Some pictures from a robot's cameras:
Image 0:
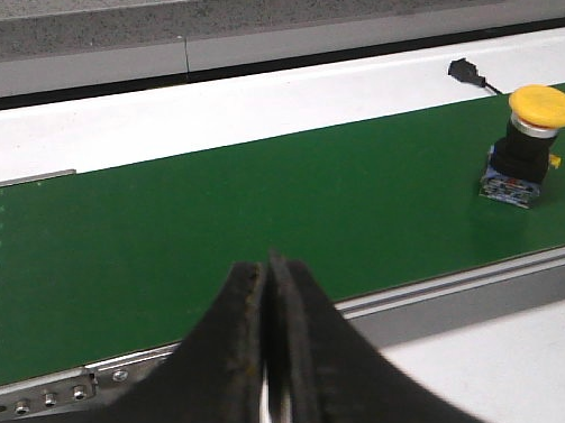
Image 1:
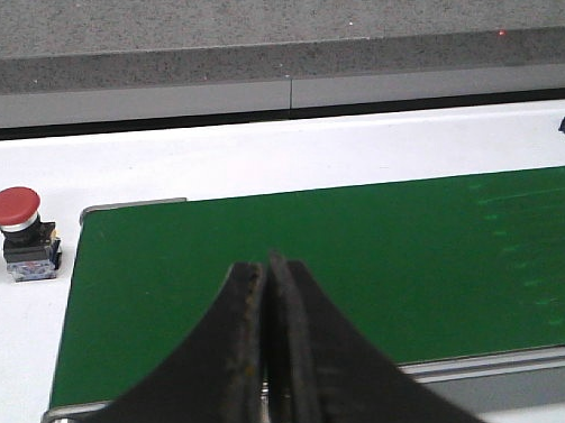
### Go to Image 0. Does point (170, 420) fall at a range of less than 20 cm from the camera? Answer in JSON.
{"estimate": true}

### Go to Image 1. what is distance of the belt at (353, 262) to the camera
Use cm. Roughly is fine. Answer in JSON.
{"estimate_cm": 38}

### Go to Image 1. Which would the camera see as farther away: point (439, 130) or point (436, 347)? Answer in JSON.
{"estimate": "point (439, 130)"}

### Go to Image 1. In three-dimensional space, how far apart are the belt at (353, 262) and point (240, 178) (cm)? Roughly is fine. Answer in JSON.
{"estimate_cm": 19}

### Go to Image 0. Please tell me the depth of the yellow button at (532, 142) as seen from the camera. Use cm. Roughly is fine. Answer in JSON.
{"estimate_cm": 34}

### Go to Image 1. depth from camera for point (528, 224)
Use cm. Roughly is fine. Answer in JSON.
{"estimate_cm": 40}

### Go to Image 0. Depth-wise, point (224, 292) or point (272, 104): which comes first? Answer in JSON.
{"estimate": "point (224, 292)"}

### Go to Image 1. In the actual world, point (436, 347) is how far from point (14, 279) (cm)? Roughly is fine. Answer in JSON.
{"estimate_cm": 33}

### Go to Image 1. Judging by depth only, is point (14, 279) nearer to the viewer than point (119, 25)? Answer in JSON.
{"estimate": true}

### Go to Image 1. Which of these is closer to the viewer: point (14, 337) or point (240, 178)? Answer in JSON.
{"estimate": "point (14, 337)"}

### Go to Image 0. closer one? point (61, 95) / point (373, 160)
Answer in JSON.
{"estimate": "point (373, 160)"}

